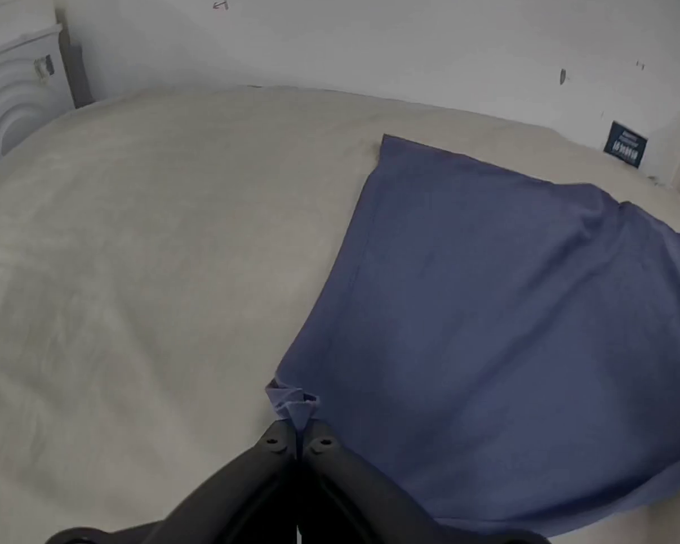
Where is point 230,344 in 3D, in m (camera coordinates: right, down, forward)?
(-0.073, 0.049, 0.201)

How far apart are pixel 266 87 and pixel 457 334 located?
32.13 inches

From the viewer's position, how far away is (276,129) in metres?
0.482

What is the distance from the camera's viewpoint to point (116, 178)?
1.161ft

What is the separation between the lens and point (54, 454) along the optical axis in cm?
12.3

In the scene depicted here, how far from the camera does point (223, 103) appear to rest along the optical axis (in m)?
0.609

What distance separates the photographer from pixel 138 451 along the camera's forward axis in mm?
141

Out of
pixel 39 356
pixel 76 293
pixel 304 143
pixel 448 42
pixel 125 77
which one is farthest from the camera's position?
pixel 125 77

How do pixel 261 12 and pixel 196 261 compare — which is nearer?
pixel 196 261

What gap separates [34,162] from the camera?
41.8 cm

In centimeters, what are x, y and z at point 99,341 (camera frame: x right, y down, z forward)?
(-17.7, 5.1, 18.7)

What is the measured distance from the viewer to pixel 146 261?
248 mm

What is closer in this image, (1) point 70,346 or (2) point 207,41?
(1) point 70,346

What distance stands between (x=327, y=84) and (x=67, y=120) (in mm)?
751

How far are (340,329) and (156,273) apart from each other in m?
0.160

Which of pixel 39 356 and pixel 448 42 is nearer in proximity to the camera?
pixel 39 356

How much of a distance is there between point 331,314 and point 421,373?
0.241 ft

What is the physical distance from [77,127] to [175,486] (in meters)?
0.826

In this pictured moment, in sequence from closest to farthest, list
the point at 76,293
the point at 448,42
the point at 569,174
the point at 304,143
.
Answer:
the point at 76,293 → the point at 304,143 → the point at 569,174 → the point at 448,42

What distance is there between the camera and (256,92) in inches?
27.69

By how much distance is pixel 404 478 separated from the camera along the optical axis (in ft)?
0.492

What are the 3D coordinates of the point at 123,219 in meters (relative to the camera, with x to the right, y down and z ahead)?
(-0.231, -0.060, 0.289)

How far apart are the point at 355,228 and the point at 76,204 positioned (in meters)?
0.352
